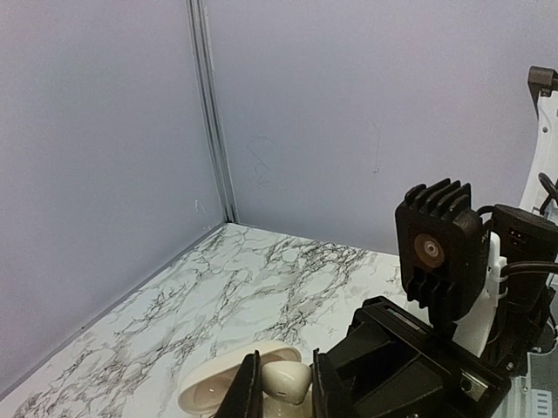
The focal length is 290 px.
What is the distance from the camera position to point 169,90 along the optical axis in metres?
0.658

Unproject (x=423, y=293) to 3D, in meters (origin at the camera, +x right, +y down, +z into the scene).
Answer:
(0.058, 0.033, 0.112)

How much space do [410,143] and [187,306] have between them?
57.1 centimetres

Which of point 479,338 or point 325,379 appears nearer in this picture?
point 325,379

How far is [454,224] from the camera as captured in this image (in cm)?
8.7

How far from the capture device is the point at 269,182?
802 millimetres

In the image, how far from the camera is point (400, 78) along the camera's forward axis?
517 millimetres

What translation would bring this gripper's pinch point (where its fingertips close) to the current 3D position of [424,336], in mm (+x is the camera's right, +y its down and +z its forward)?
(71, 9, 38)

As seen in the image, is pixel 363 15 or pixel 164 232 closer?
pixel 363 15

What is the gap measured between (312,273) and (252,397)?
55.5cm

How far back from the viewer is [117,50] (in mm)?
511

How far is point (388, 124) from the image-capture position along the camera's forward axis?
1.886 ft

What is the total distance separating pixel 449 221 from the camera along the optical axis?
8.9 centimetres

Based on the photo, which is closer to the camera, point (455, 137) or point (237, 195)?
point (455, 137)

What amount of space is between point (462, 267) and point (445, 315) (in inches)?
1.04

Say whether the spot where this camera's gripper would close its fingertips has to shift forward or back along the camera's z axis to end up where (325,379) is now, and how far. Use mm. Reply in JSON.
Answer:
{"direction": "back", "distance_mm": 19}

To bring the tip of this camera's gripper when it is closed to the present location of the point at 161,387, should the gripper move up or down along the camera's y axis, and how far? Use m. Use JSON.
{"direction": "down", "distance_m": 0.222}

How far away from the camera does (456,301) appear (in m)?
0.098

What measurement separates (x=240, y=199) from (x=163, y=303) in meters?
0.413

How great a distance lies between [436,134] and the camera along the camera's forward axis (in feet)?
1.742

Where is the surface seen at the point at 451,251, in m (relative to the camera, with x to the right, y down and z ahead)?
(0.059, 0.013, 0.093)

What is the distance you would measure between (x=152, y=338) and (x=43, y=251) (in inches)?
11.14

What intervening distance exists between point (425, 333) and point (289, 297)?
441 mm

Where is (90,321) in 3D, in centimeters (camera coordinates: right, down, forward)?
(-43.5, 23.9, 53.2)

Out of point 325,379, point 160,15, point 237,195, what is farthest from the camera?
point 237,195

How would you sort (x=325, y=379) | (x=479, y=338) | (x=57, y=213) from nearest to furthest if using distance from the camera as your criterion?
(x=325, y=379)
(x=479, y=338)
(x=57, y=213)

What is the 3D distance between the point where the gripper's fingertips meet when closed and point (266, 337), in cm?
41.3
